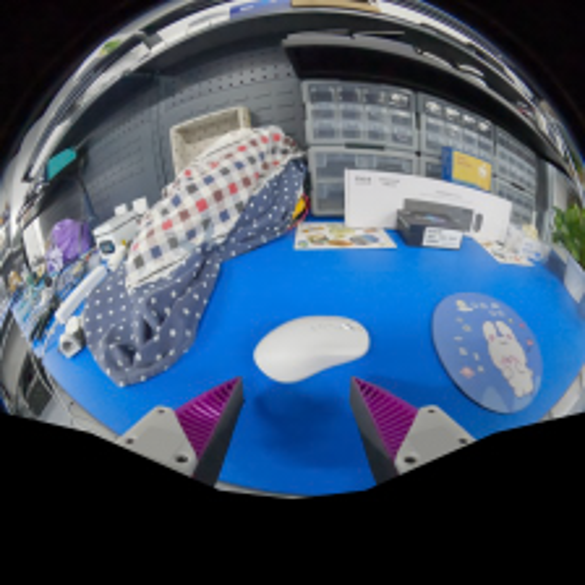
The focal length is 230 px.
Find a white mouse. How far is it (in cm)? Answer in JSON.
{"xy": [296, 351], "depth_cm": 21.1}
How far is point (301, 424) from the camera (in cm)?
17.5
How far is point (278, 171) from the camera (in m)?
0.452
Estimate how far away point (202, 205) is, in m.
0.353
